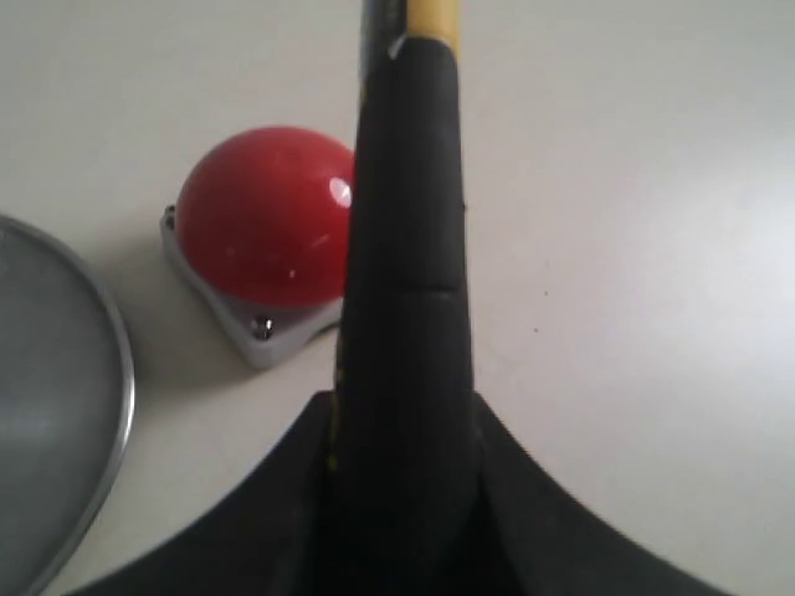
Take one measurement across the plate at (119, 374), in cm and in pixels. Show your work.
Physical size ≈ 12.8 cm
Edge pixels: (67, 248), (67, 561)
Apparent size = 561 - 248 = 313 px
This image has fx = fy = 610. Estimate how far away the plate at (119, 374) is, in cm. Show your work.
Distance from the camera = focal length * physical size / apparent size = 610 * 12.8 / 313 = 24.9 cm
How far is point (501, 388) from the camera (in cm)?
27.9
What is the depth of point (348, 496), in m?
0.076
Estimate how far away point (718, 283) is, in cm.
32.9
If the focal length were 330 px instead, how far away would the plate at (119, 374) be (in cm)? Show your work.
Distance from the camera = focal length * physical size / apparent size = 330 * 12.8 / 313 = 13.5 cm
